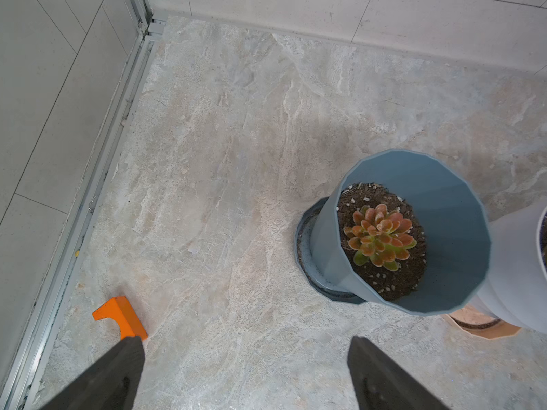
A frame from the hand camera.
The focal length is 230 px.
Operator: Report the depth value at the blue pot at (x=425, y=231). [inches]
Robot: Roughly 11.0 inches from the viewpoint.
Operator: Please estimate how far the spot at (x=252, y=96) lies from the spot at (x=468, y=262). [inches]
Robot: Around 13.4 inches, point to point.
Operator: Estimate the distance between the camera and the spot at (x=252, y=96). [inches]
Robot: Somewhere near 15.1 inches.
Operator: Is it the case that the spot at (x=468, y=262) lies farther from the camera than the spot at (x=347, y=118)? Write 1 for yes and 0 for no.
Robot: 0
Operator: If you stretched a string from the spot at (x=347, y=118) straight to the blue pot at (x=425, y=231), how long would it be? [inches]
Robot: Looks like 8.0 inches.
Operator: Can you estimate how far the spot at (x=456, y=209) is from the spot at (x=467, y=137)? [inches]
Robot: It comes to 9.4 inches.
Operator: Let me know the depth of the spot at (x=467, y=137). [inches]
Robot: The spot at (x=467, y=137) sits about 16.4 inches away.
Operator: How far does the camera sit from the spot at (x=164, y=278)? [inches]
Robot: 11.2 inches or so.
